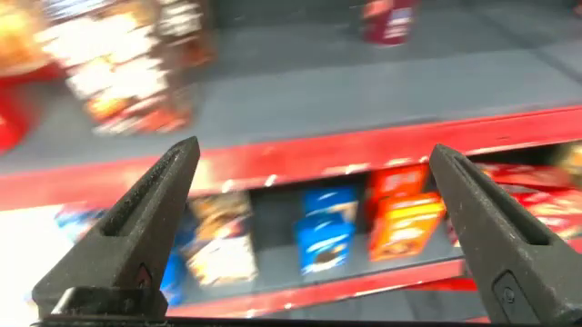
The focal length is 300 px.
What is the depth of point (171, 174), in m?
0.101
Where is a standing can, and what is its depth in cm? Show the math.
Pixel: (386, 20)
Endpoints: (364, 22), (411, 22)
Span in the image = 411 - 364 = 47 px
Actual span: about 6.2 cm
Depth = focal length * actual span / span in the image = 300 * 6.2 / 47 = 39.6 cm
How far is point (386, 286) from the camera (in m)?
0.615
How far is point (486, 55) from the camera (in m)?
0.389
